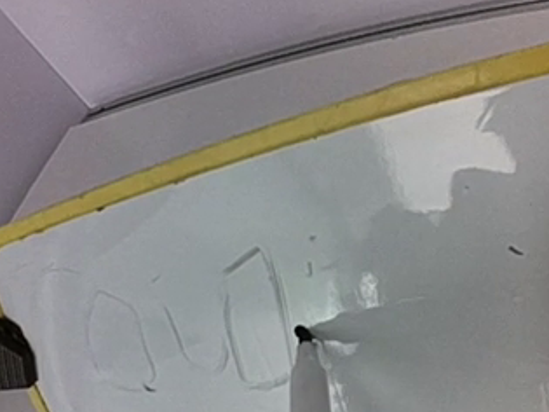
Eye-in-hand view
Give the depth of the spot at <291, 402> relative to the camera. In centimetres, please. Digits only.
12.3

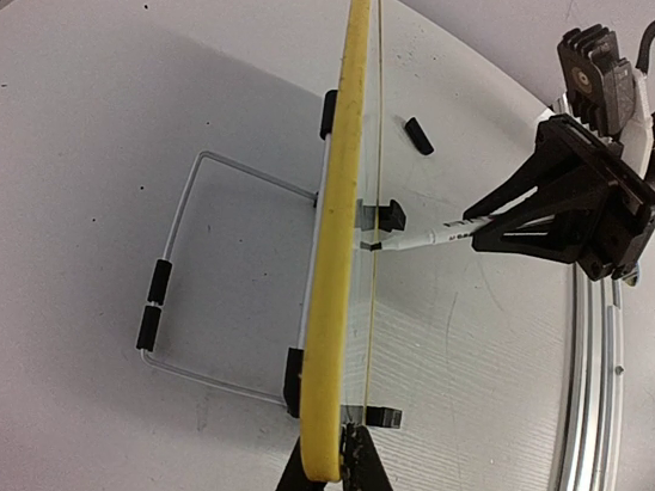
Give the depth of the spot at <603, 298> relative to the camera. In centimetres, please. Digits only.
41.8

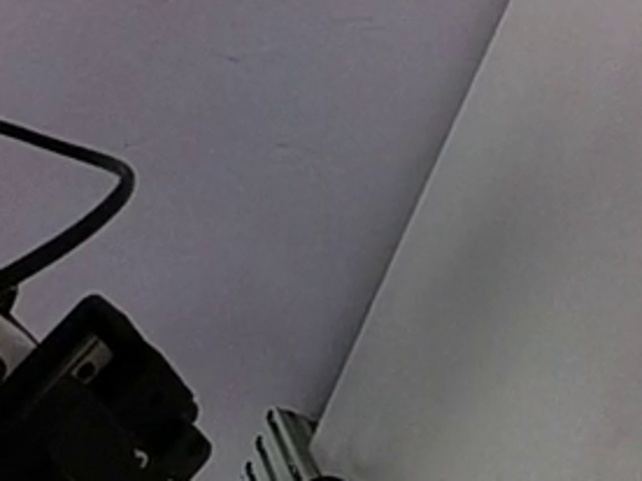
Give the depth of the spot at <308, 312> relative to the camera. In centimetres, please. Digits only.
67.4

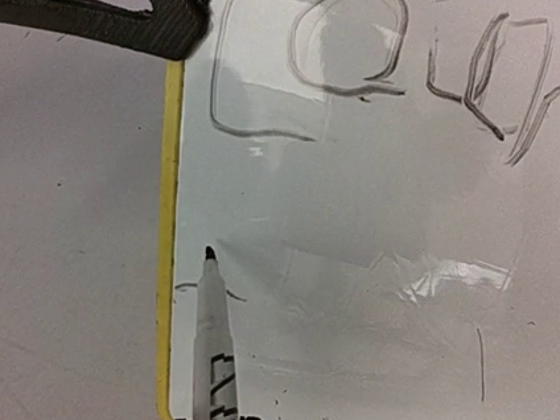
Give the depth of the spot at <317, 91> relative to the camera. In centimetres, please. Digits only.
12.6

